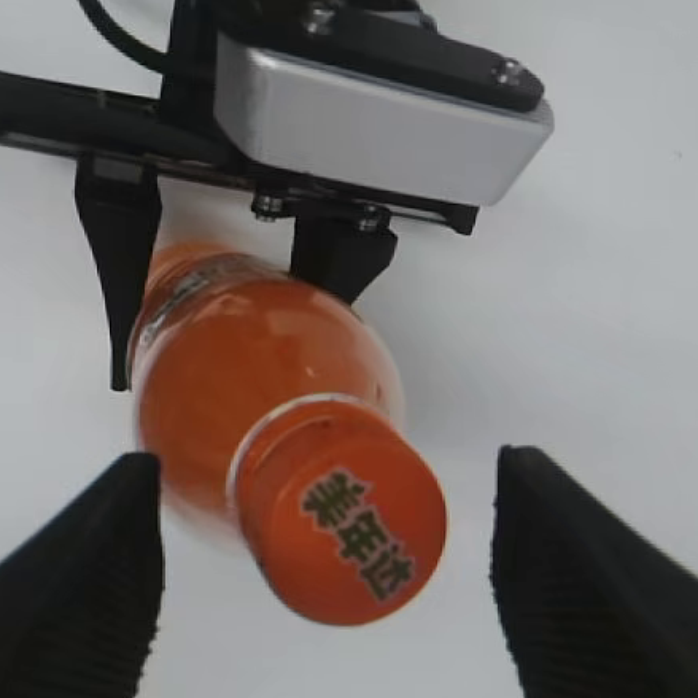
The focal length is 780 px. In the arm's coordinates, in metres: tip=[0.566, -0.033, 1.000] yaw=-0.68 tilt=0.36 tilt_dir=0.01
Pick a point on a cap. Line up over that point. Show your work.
Cap: at (347, 530)
Spot straight below the gripper: (334, 512)
Gap right in the image ~ 0.000 m
Gap up in the image ~ 0.000 m
Image right, in the arm's axes = (cos(yaw), sin(yaw)) = (cos(-0.68), sin(-0.68)) = (0.778, -0.629)
Image up, in the arm's axes = (-sin(yaw), cos(yaw)) = (0.629, 0.778)
Move = gap right * image right + gap up * image up = 0.000 * (0.778, -0.629) + 0.000 * (0.629, 0.778) = (0.000, 0.000) m
Target = tip + move = (0.566, -0.033) + (0.000, 0.000) = (0.566, -0.033) m
Distance to move = sqrt(0.000**2 + 0.000**2) = 0.000 m
Lined up to begin with (within 0.02 m)? 0.000 < 0.02, so yes
